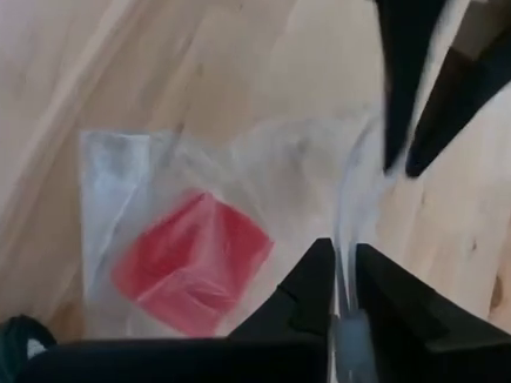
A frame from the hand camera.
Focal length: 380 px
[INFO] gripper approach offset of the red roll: 2.7 inches
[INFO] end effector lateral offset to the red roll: left 2.7 inches
